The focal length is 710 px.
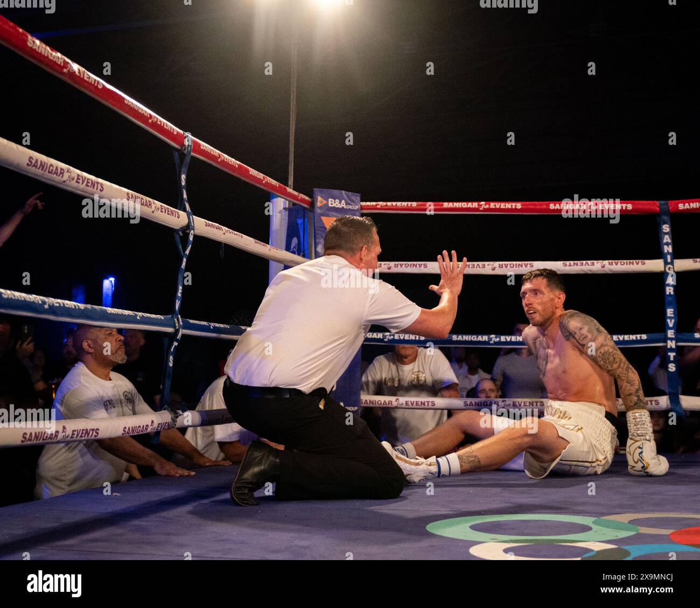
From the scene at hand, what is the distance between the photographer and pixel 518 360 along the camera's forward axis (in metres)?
4.71

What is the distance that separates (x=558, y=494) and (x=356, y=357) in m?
1.04

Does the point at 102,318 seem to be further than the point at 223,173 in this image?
No

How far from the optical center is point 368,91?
7875 mm

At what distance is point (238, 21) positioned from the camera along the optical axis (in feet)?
22.0

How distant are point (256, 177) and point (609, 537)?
1720mm

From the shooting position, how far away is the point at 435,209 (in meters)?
3.30

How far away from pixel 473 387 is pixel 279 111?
14.2 feet

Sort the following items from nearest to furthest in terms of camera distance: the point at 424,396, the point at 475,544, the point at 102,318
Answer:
1. the point at 475,544
2. the point at 102,318
3. the point at 424,396

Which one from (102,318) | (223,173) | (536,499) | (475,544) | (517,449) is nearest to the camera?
(475,544)

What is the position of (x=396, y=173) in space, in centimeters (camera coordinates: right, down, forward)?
(55, -153, 827)

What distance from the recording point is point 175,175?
9.58 meters

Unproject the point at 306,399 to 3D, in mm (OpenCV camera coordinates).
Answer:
(-131, 291, 2141)

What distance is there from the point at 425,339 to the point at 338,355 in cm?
108

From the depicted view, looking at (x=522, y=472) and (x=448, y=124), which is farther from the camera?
(x=448, y=124)

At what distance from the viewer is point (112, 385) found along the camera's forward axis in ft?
8.98

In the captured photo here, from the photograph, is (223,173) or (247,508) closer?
(247,508)

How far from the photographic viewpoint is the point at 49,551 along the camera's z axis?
140 centimetres

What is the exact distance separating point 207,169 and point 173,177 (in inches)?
18.2

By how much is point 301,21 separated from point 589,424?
18.8 ft

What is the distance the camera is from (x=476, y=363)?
241 inches

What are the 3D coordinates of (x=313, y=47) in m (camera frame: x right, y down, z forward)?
(-0.39, -2.75, 7.55)
